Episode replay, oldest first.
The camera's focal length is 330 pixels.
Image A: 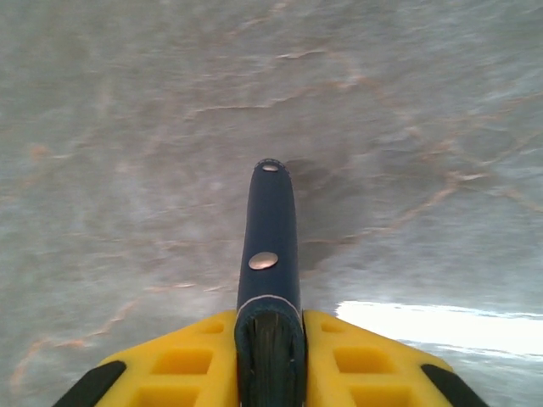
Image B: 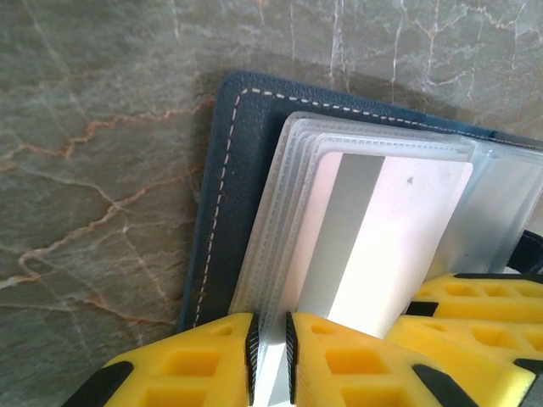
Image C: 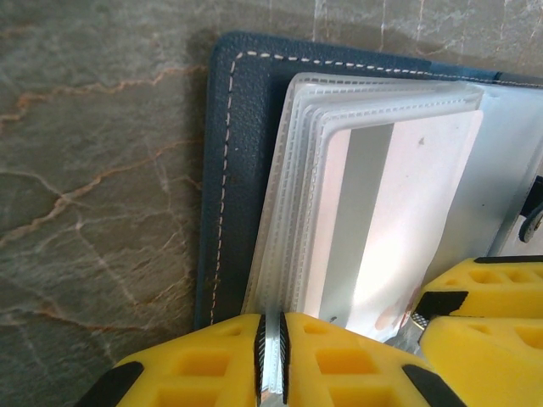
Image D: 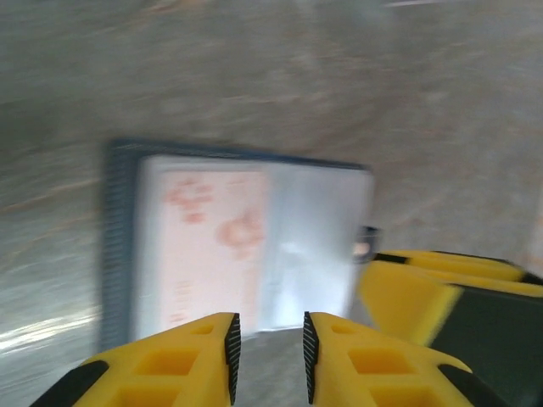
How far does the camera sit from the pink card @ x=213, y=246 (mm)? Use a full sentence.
The pink card @ x=213, y=246 is at a depth of 155 mm.
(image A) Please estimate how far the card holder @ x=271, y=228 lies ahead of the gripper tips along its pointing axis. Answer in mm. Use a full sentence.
The approach depth from the fingertips to the card holder @ x=271, y=228 is about 12 mm.
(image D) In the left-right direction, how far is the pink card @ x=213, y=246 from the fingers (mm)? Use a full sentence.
The horizontal offset in the image from the tool tip to the pink card @ x=213, y=246 is 27 mm left.
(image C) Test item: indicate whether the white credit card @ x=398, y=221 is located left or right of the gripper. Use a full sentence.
Compared with the jaws, the white credit card @ x=398, y=221 is off to the right.
